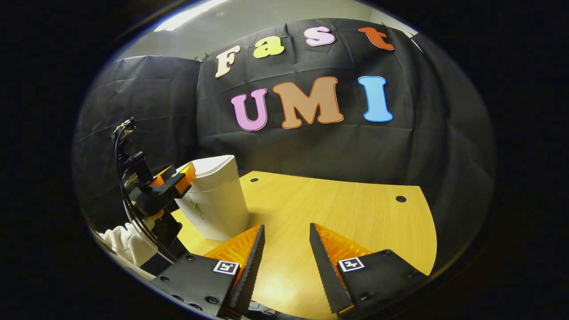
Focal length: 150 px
lens-to-bin at pixel (215, 200) distance (meters) ... 0.308
the point at (277, 166) camera range (meters) ... 0.907
sensor-to-point at (277, 135) distance (meters) ... 0.828
depth order the point at (177, 132) vs the point at (350, 109) - farther ... point at (177, 132)
the bin at pixel (215, 200) to the point at (277, 135) straight line (meters) ... 0.624
